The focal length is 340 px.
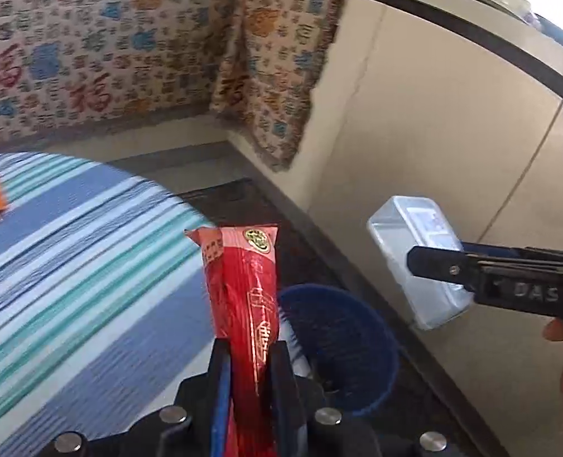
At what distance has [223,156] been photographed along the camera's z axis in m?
1.280

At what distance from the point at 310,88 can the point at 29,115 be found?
751 mm

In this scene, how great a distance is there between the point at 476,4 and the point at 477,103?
0.192 metres

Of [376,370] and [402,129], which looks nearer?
[376,370]

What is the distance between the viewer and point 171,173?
118.3cm

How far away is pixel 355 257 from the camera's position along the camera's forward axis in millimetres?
894

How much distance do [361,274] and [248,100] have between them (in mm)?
611

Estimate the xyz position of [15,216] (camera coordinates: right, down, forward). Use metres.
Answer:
(-0.278, -0.019, 0.281)

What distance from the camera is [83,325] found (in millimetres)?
222

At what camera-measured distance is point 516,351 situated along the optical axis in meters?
0.550

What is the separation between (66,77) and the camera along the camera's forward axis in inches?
27.37

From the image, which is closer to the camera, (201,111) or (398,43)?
(398,43)

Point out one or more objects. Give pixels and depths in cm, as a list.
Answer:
- patterned cloth (59, 40): 61.9 cm
- blue basket (344, 346): 65.0 cm
- long red snack wrapper (246, 319): 11.5 cm
- cream counter (450, 96): 56.6 cm

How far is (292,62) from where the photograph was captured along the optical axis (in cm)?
81.4

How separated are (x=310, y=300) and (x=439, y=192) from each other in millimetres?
342

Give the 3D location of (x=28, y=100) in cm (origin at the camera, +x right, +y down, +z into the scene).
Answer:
(-63.8, -35.2, 65.8)

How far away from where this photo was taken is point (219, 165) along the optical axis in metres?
1.290

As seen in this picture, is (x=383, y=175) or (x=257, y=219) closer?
(x=383, y=175)
